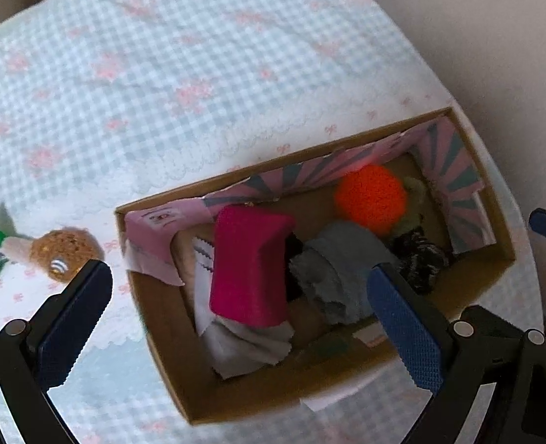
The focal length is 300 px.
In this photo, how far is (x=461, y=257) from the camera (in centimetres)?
27.5

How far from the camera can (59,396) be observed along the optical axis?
24.3 cm

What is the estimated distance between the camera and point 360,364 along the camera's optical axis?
0.191 meters

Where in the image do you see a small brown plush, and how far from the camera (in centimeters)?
[62,249], 23.8 centimeters

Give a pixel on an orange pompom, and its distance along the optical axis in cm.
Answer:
[371, 196], 25.4 cm

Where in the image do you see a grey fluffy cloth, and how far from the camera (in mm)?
(339, 264), 235 mm

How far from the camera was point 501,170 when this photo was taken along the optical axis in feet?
1.477

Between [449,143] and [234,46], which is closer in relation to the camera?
[449,143]

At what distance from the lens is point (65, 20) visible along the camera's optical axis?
0.276 metres

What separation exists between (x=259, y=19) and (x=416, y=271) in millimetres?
349

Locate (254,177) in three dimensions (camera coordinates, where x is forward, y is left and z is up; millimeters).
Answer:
(215, 13, 32)

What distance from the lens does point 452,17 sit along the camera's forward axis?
38.6 cm

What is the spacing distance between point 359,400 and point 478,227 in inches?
8.23

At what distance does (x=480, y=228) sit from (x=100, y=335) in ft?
1.270

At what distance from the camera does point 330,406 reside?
0.897 feet

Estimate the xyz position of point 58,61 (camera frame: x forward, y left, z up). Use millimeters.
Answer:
(284, 278, 202)

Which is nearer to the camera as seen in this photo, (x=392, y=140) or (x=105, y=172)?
(x=392, y=140)

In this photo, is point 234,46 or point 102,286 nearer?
point 102,286

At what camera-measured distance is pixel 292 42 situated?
33.8 cm

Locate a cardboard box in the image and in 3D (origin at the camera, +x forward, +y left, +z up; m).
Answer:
(161, 349), at (0.192, 0.075, -0.092)

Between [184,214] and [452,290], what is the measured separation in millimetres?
237

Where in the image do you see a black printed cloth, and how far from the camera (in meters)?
[420, 255], 0.236 meters

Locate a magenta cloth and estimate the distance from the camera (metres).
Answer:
[251, 264], 0.226 metres
